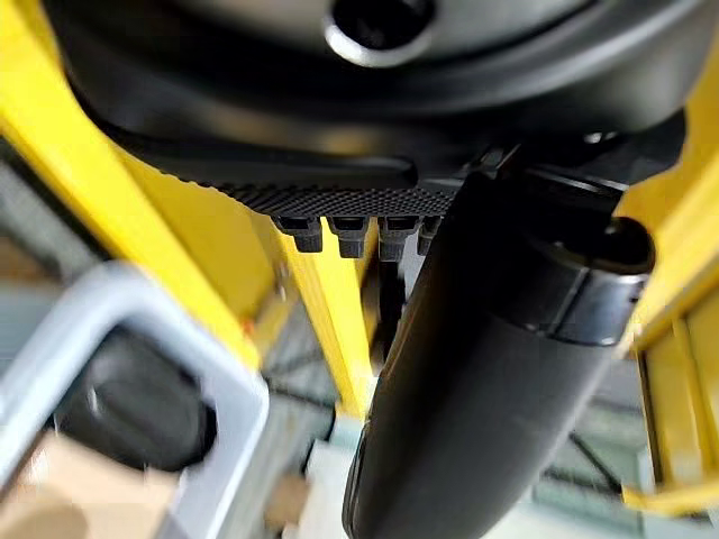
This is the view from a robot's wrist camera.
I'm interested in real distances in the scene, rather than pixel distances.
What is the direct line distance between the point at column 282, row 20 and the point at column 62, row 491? My estimate is 56.3 cm.
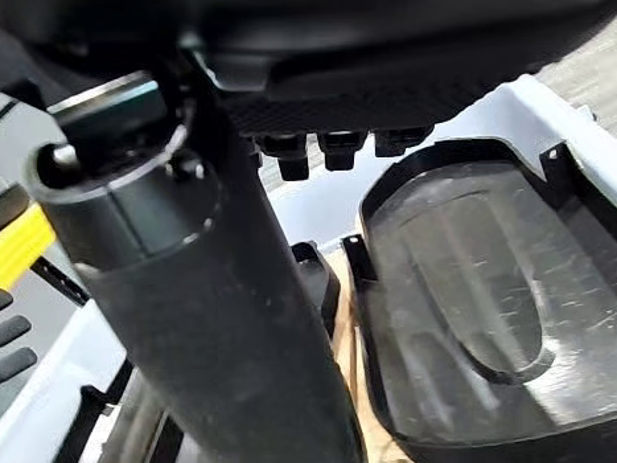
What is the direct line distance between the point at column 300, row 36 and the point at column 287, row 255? My estimate is 3.7 cm.
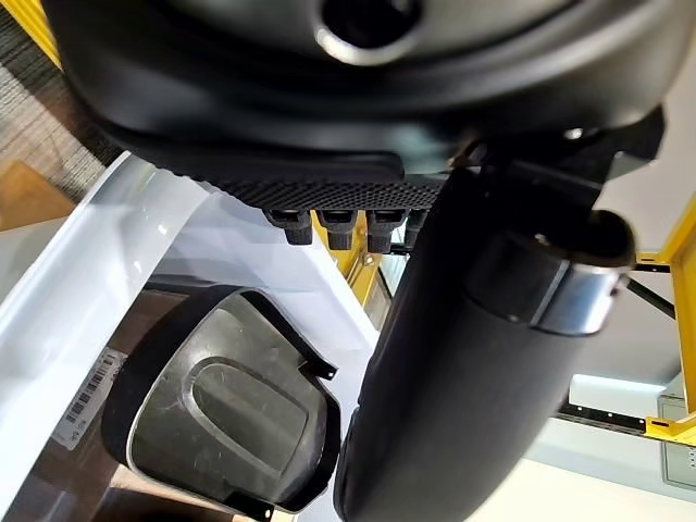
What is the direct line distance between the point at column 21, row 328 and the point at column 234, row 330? My estimate is 13.1 cm.
